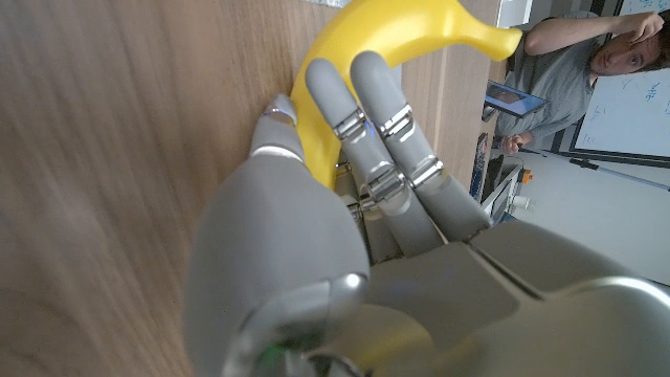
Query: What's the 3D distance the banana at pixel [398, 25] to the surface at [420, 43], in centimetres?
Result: They're about 1.5 cm apart.
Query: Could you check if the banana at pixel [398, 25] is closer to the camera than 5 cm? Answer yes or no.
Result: no
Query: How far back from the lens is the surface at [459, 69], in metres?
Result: Around 0.308 m.
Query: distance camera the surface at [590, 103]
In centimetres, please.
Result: 133.9 cm or so.
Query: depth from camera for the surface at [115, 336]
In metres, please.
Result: About 0.116 m from the camera.
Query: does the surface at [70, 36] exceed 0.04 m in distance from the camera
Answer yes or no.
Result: yes
